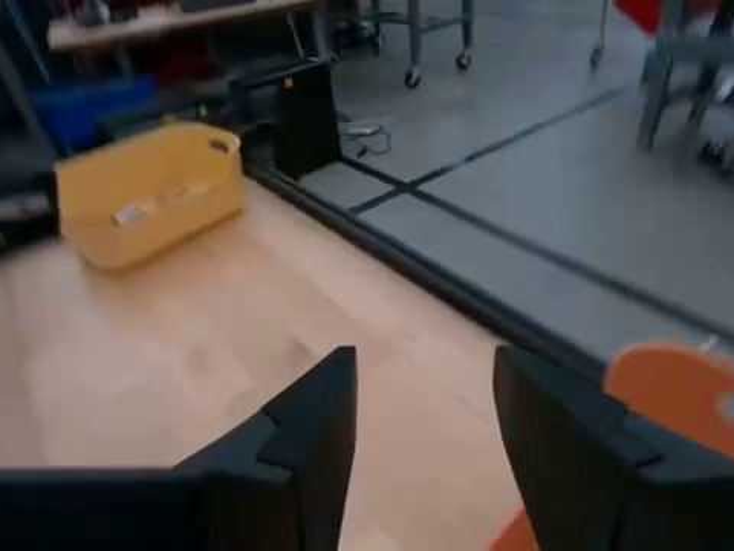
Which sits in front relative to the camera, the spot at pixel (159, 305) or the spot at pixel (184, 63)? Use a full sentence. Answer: Measured from the camera, the closer of the spot at pixel (159, 305) and the spot at pixel (184, 63) is the spot at pixel (159, 305).
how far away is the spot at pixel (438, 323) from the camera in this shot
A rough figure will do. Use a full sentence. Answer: The range from the camera to the spot at pixel (438, 323) is 0.4 m.
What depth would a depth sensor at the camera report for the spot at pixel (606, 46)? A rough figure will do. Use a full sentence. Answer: Looking through the camera, the spot at pixel (606, 46) is about 3.9 m away.
